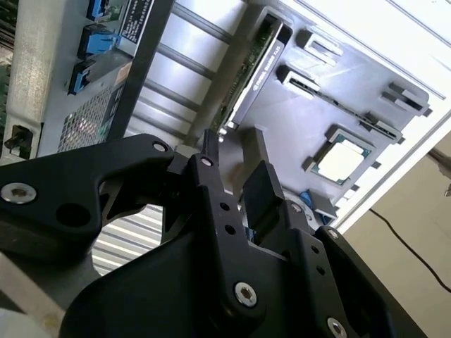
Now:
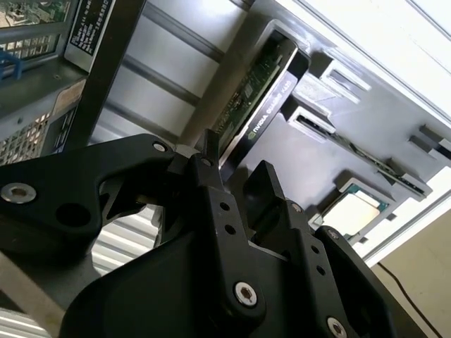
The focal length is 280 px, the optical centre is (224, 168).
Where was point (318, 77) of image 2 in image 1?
[303, 47]
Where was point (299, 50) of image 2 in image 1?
[284, 25]
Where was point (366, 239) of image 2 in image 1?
[358, 187]
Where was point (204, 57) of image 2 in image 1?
[217, 41]
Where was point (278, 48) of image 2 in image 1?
[271, 27]
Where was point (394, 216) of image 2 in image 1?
[379, 164]
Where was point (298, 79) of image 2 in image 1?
[285, 45]
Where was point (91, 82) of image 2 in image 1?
[135, 64]
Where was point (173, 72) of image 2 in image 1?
[194, 54]
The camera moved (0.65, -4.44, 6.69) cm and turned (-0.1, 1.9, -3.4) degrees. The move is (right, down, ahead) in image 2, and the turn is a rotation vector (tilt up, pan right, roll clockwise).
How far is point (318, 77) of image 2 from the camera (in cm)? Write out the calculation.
Same point in image 1: (303, 47)
Lens distortion: small
Without the rotation = (303, 47) rotated by (0.1, -1.9, 3.4) degrees = (300, 52)
Shift in y = 52 − 77 = -25 px
Pixels from centre = 52 − 168 = -116 px
Depth = (focal length × move down − pixels from centre × move ahead) / shift = (280 × (-4.44) − (-116) × 6.69) / (-25) = (-1243.2 − (-776.04)) / (-25) = -467.16 / (-25) = 18.7 cm
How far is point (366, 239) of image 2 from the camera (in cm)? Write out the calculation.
Same point in image 1: (358, 187)
Lens distortion: small
Without the rotation = (358, 187) rotated by (0.1, -1.9, 3.4) degrees = (345, 194)
Shift in y = 194 − 239 = -45 px
Pixels from centre = 194 − 168 = 26 px
Depth = (focal length × move down − pixels from centre × move ahead) / shift = (280 × (-4.44) − 26 × 6.69) / (-45) = (-1243.2 − 173.94) / (-45) = -1417.14 / (-45) = 31.5 cm
